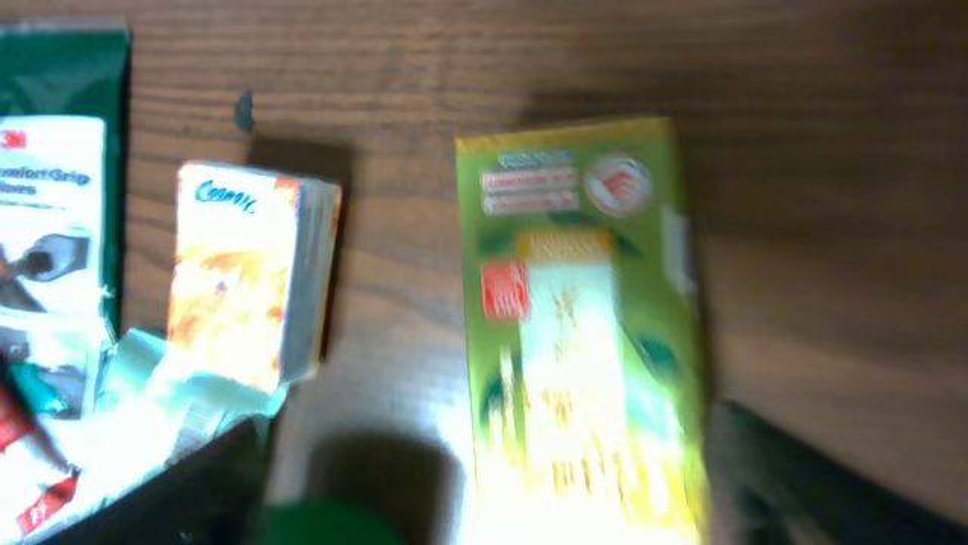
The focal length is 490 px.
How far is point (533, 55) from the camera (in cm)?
16.4
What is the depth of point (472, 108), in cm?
17.1
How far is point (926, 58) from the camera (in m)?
0.13
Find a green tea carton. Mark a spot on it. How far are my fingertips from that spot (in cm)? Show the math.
Where the fingertips would meet: at (478, 450), depth ~ 9.5 cm
Green tea carton: at (580, 285), depth ~ 12.5 cm
Ahead = object depth - fingertip depth = 12.5 - 9.5 = 3.0 cm
Right of the fingertips ~ 2.6 cm
Down from the fingertips ~ -3.1 cm
Distance = sqrt(ahead**2 + right**2 + down**2) = sqrt(3.0**2 + 2.6**2 + (-3.1)**2) = 5.0 cm
